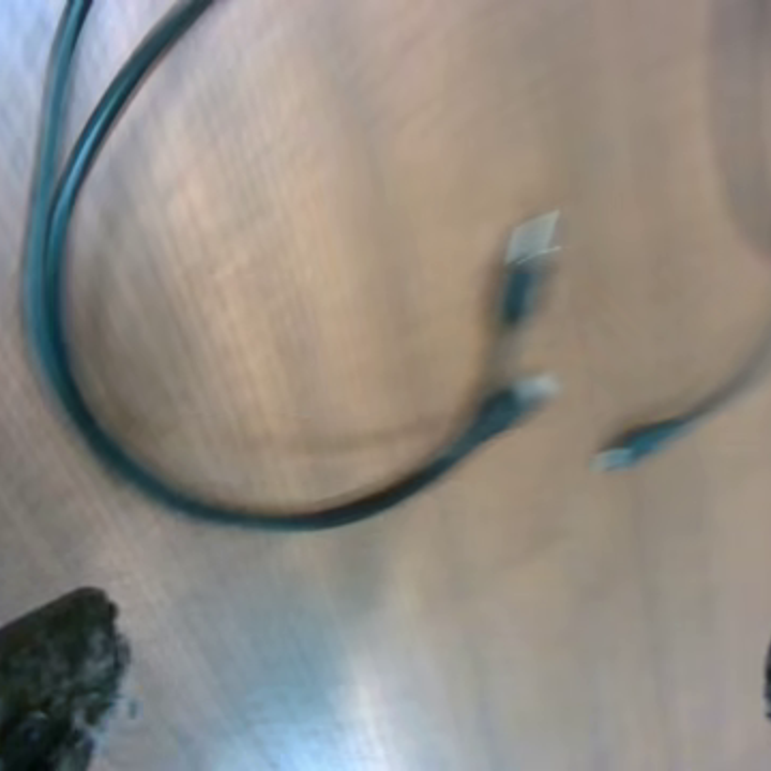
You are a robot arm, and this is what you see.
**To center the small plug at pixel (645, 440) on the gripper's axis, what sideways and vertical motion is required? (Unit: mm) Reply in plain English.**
Aligning the claw with the small plug at pixel (645, 440) in the gripper's frame takes 79mm to the right and 73mm down.

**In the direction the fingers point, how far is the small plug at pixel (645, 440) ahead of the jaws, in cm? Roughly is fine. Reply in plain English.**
The approach-axis offset between the TCP and the small plug at pixel (645, 440) is 18cm.

